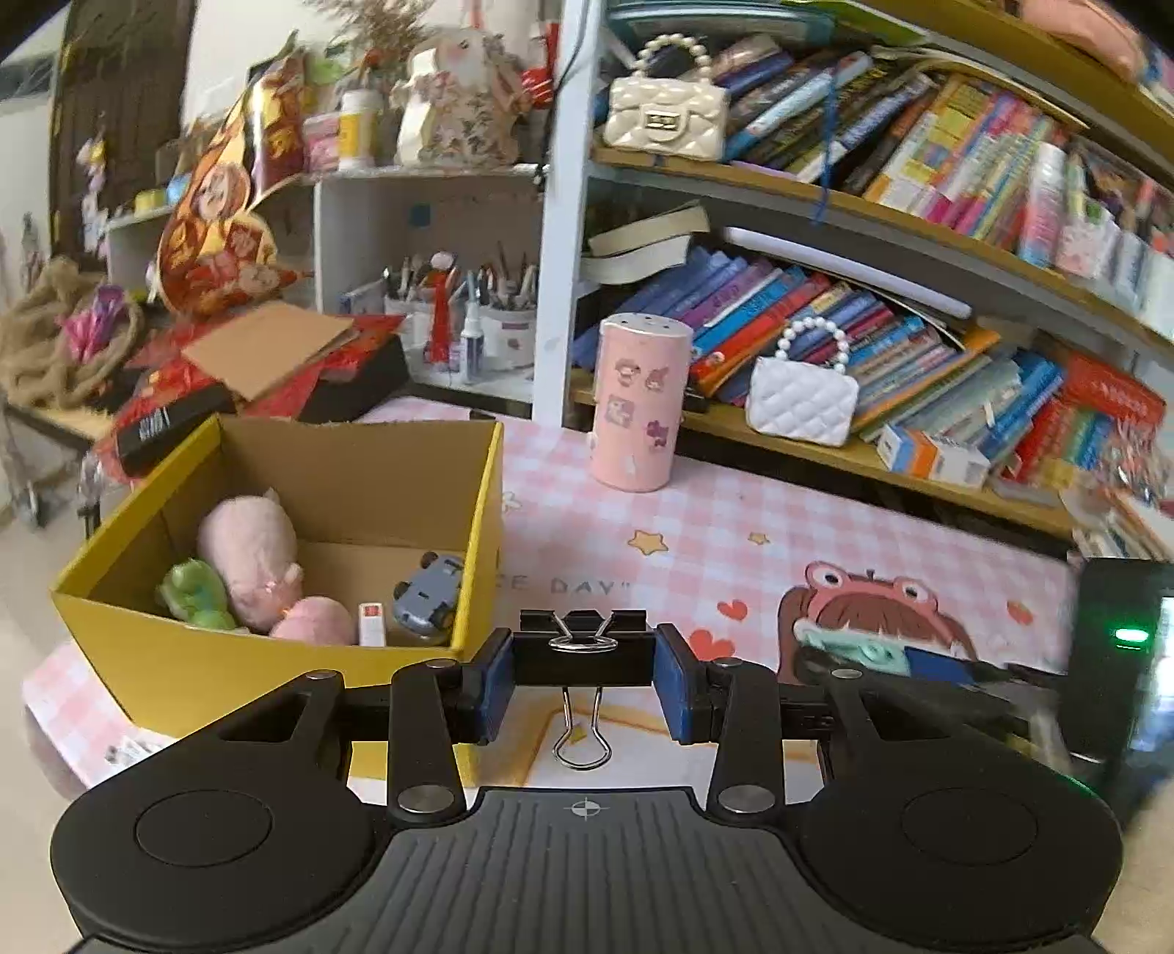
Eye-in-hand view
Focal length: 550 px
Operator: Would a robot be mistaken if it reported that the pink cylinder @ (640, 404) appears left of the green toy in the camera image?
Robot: yes
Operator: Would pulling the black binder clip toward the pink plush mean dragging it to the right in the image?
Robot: no
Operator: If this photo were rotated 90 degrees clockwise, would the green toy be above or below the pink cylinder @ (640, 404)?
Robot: above
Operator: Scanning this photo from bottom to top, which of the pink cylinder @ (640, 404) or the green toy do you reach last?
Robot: the pink cylinder
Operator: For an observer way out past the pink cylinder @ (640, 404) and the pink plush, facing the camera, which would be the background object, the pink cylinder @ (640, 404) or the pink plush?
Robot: the pink plush
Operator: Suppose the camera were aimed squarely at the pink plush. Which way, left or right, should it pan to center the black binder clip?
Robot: right
